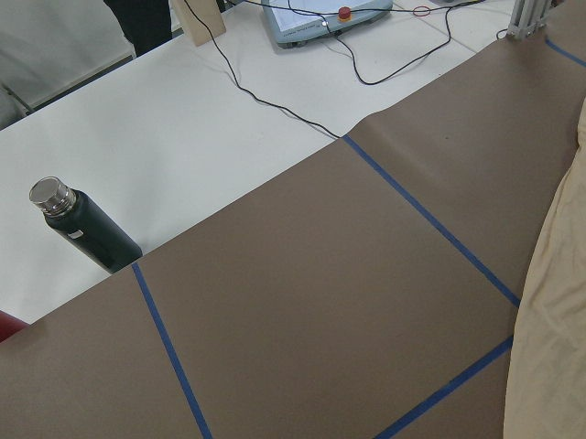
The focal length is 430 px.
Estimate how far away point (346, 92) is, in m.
0.929
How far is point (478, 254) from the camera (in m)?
0.564
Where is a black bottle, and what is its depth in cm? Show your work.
Position in the image: (83, 230)
Endpoints: (68, 241), (100, 207)
Apparent span = √((100 - 68)² + (241 - 207)²) = 47 px
Actual span ≈ 6.9 cm
Distance = focal length × actual span / apparent span = 430 × 6.9 / 47 = 63.1 cm
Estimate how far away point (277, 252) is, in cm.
62.3
